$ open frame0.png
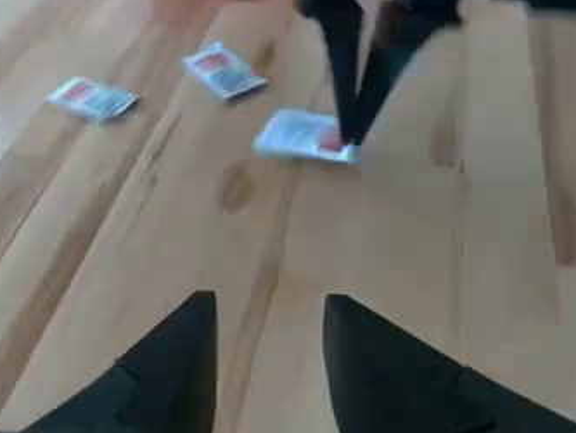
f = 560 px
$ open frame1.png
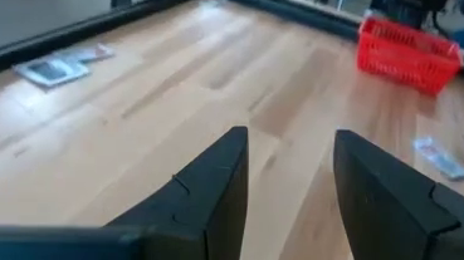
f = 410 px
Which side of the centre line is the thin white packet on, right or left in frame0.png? left
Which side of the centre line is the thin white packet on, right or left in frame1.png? right
